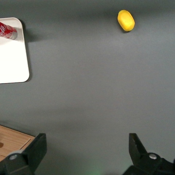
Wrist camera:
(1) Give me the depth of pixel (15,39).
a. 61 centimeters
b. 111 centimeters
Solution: a
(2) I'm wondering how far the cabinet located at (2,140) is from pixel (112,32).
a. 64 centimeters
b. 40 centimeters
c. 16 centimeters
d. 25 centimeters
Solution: a
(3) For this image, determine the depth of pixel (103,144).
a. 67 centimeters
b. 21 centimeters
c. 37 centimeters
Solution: a
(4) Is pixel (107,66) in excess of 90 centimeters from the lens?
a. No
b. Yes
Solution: a
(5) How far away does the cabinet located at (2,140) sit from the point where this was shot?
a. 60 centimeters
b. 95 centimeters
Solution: a
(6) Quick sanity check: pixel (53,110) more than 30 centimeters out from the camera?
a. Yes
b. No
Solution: a
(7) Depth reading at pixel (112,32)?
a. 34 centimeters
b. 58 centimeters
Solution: b
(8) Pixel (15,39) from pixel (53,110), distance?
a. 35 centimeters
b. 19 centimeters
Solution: a
